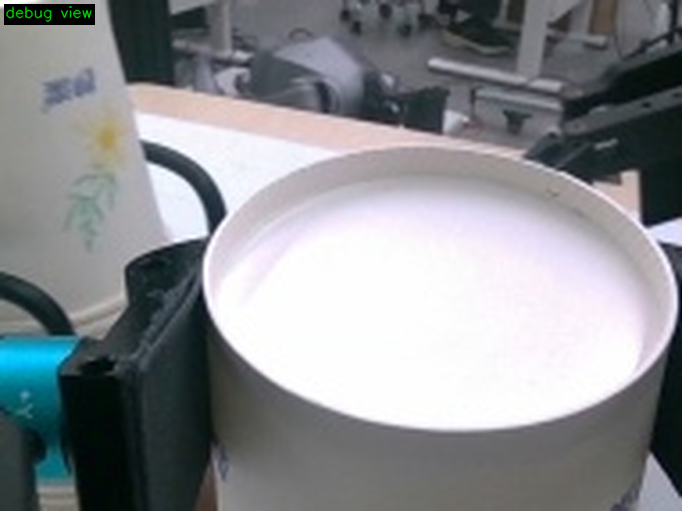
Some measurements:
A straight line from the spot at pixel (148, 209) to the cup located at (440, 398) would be 15.9 centimeters long.
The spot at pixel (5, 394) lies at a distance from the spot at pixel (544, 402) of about 5.7 centimeters.
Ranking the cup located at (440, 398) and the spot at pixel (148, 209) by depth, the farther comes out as the spot at pixel (148, 209).
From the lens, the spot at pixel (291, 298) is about 9.4 centimeters away.
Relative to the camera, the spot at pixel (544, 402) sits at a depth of 8.1 centimeters.
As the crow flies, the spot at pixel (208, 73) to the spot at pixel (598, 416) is 268.8 centimeters.
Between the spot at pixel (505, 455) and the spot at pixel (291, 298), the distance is 3.2 centimeters.
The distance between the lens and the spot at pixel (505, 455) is 7.6 centimeters.
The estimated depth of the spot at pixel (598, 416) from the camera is 7.8 centimeters.
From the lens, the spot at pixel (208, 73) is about 264.9 centimeters away.
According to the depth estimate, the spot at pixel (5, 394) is 8.1 centimeters from the camera.
